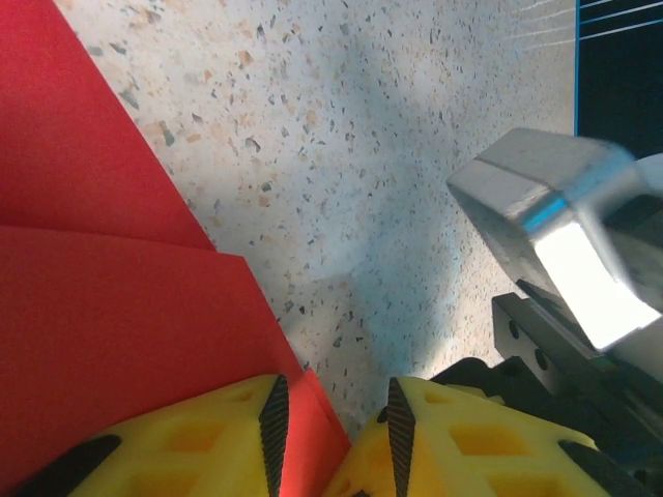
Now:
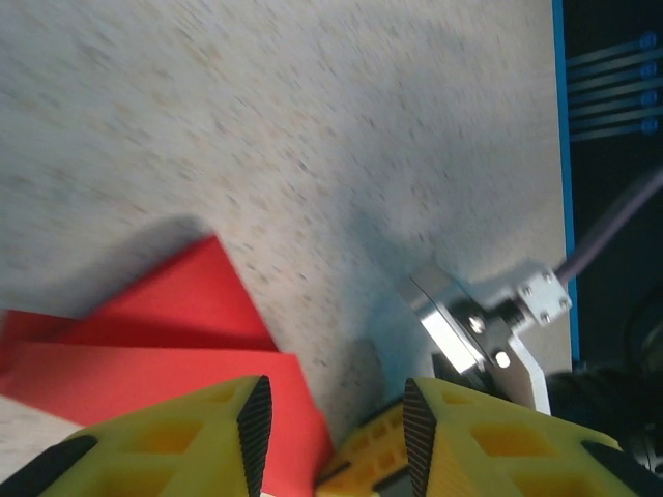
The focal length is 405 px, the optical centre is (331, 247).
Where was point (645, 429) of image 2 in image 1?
moved
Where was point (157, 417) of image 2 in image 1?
on the gripper
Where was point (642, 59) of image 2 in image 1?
out of view
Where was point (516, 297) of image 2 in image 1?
moved
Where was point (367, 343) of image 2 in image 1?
[372, 274]
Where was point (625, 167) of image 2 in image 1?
[643, 68]
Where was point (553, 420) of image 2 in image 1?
on the gripper
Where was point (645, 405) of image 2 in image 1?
out of view
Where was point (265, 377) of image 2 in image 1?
on the gripper
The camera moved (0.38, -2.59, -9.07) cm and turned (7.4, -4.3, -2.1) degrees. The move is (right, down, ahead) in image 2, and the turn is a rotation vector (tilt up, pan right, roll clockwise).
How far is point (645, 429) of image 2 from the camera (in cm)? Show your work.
In image 1: it moved, so can't triangulate
Depth ≈ 17.8 cm
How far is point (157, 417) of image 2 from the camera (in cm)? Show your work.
In image 1: it moves with the camera, so can't triangulate
Depth ≈ 6.9 cm
